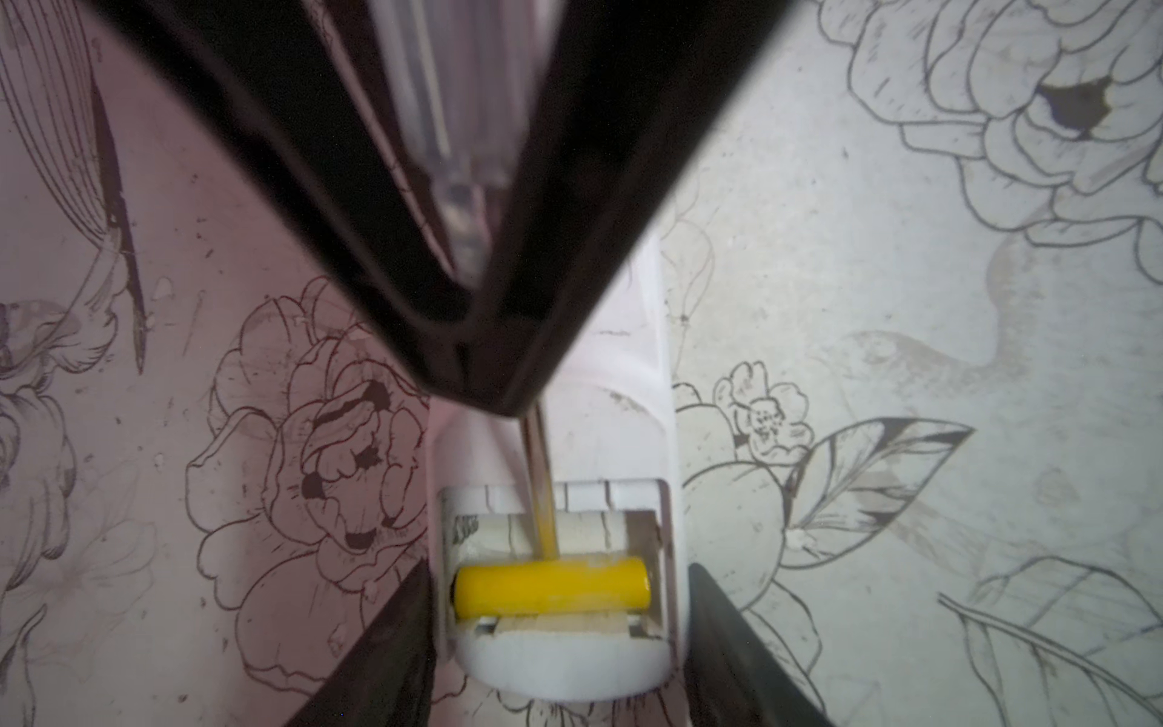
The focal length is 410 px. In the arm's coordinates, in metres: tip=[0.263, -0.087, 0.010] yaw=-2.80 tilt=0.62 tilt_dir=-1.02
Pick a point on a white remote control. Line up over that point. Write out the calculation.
White remote control: at (567, 667)
Going straight down, the gripper lands at: (554, 591)
Gap right in the image ≈ 0.005 m
Gap up in the image ≈ -0.011 m
Image right, in the arm's axes = (cos(yaw), sin(yaw)) = (cos(-2.80), sin(-2.80)) = (-0.942, -0.335)
Image up, in the arm's axes = (-sin(yaw), cos(yaw)) = (0.335, -0.942)
Move = gap right · image right + gap up · image up = 0.005 · (-0.942, -0.335) + (-0.011) · (0.335, -0.942) = (-0.008, 0.009) m
New position = tip + move = (0.263, -0.087) + (-0.008, 0.009) = (0.255, -0.078) m
Length of the move = √((-0.008)² + 0.009²) = 0.012 m
Already lined up (within 0.02 m)? 0.012 < 0.02, so yes
